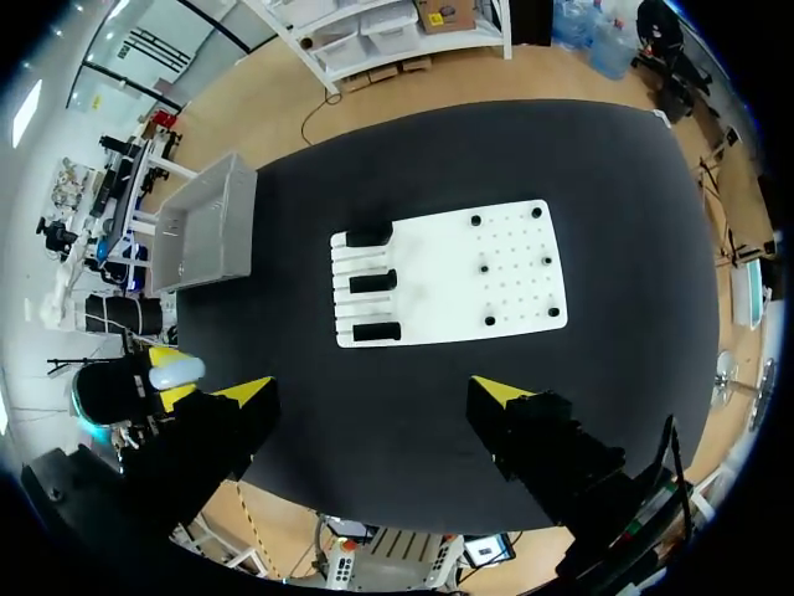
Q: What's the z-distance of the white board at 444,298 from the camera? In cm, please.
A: 30.7 cm
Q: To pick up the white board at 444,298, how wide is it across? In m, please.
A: 0.157 m
